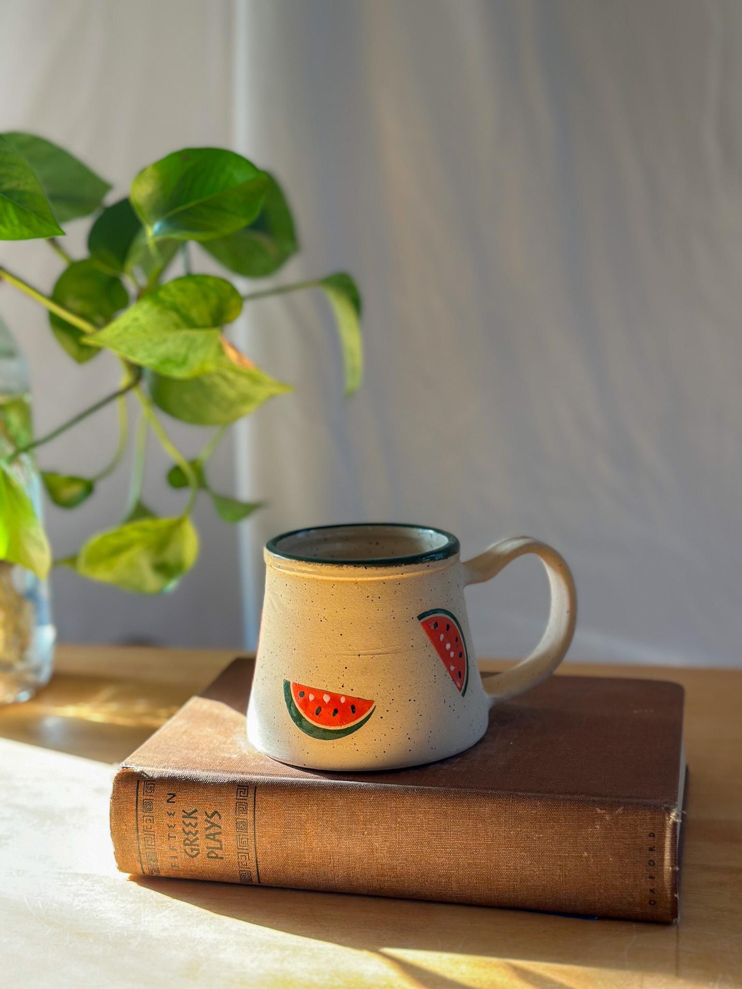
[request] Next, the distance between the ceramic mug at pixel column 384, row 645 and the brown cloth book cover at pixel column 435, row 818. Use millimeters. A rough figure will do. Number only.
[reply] 66
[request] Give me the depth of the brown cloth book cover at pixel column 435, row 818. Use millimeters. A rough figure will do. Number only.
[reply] 560
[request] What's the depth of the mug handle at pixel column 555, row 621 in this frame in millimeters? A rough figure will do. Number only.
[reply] 642
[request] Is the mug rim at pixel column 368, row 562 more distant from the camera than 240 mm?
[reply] yes
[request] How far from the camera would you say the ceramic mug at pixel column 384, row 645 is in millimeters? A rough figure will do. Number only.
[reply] 575
